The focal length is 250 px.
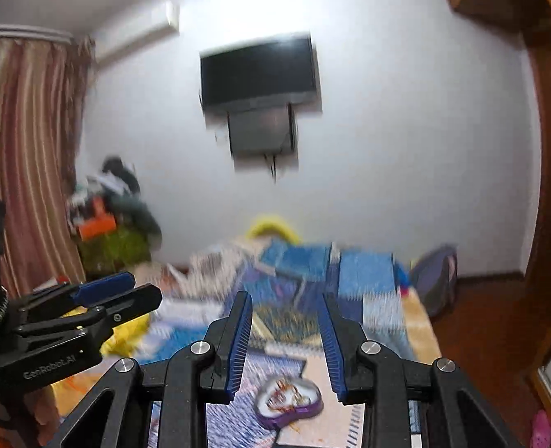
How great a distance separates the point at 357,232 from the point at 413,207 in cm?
40.7

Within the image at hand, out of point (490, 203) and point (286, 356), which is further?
point (490, 203)

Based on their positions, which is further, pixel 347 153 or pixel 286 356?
pixel 347 153

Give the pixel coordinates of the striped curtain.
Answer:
(14, 150)

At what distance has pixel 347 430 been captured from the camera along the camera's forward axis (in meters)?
0.247

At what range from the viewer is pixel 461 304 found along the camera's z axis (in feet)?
4.294

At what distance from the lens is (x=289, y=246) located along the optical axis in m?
1.041

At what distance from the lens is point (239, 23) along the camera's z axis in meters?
1.315

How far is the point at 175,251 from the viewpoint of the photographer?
1862 millimetres

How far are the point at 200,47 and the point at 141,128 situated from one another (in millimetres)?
745

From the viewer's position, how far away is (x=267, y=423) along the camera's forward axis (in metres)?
0.275

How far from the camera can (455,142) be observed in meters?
1.257

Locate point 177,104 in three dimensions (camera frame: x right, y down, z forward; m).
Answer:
(-0.690, -0.843, 1.553)

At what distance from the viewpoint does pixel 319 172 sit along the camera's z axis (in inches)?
59.27

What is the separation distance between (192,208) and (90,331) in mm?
1725

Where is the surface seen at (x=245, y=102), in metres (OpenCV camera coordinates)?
(-0.181, -0.733, 1.401)

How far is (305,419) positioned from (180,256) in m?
1.762

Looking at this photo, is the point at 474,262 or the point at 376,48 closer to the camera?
the point at 376,48
